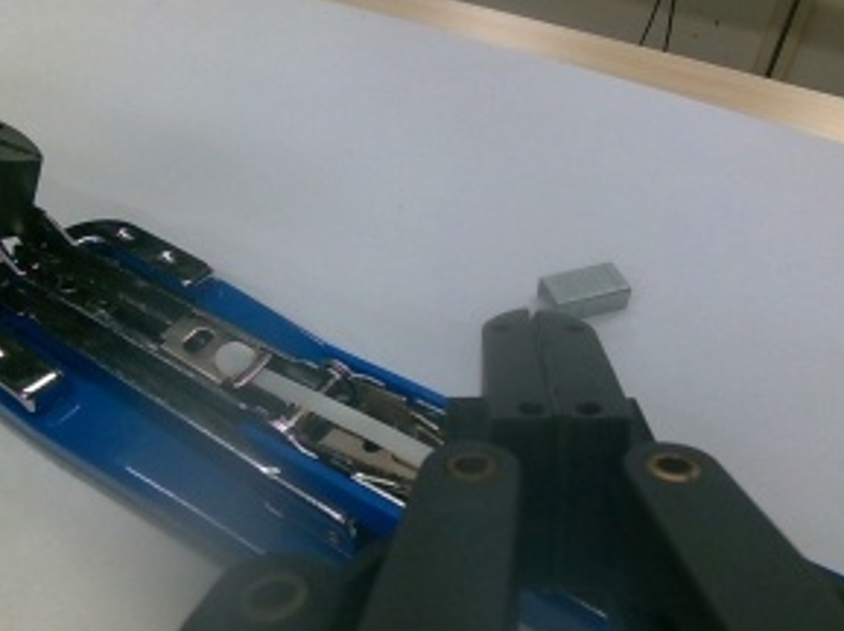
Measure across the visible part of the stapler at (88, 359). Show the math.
Real size ≈ 5.9 cm
Opposite edges: (38, 440), (164, 240)
Size in the image = √((164 - 38)² + (440 - 240)²) = 236 px
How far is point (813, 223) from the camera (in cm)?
22.3
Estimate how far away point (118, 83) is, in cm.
27.2
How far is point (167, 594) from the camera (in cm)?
12.3
